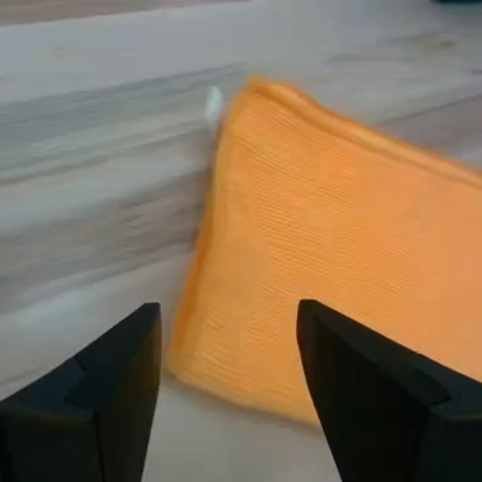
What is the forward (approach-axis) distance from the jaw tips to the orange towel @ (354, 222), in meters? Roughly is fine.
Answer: about 0.10m
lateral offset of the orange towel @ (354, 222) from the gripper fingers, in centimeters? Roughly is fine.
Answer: right 7cm
